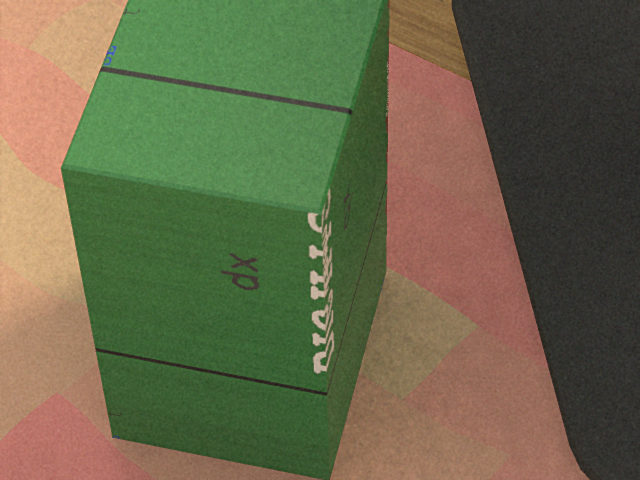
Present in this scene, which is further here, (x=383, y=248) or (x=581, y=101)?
(x=581, y=101)

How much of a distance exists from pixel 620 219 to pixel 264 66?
0.156m

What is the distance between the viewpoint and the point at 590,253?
0.606 meters

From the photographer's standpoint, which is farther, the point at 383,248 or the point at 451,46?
the point at 451,46

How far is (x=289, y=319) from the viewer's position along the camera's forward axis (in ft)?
1.681

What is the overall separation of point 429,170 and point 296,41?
0.142 meters

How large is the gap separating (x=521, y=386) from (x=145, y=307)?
0.125 m

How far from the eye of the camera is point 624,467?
562 millimetres

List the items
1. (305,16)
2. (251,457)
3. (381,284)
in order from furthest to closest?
(381,284) > (251,457) > (305,16)

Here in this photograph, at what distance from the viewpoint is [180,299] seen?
51.7cm

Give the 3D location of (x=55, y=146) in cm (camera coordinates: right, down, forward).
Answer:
(-8.3, -2.9, 64.7)

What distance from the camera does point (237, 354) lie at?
531mm

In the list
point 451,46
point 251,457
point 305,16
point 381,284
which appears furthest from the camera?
point 451,46

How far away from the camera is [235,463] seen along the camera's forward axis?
1.894 feet

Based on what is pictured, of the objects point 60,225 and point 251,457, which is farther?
point 60,225

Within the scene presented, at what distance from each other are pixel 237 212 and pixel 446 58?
0.201 meters

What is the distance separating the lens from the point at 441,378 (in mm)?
593

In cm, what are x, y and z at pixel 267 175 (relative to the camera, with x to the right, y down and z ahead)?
(-1.2, -1.5, 48.1)

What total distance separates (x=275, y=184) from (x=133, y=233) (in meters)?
0.042

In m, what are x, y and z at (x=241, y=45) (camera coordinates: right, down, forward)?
(-0.019, -0.048, 0.505)

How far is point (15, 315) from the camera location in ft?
1.998

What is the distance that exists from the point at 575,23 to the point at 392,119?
0.221 feet

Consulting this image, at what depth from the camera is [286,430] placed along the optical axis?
0.556 meters
